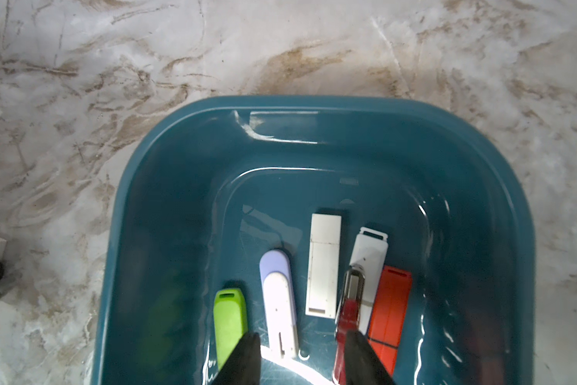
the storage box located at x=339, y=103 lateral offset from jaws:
13 millimetres right.
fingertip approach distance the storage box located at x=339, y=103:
42 millimetres.
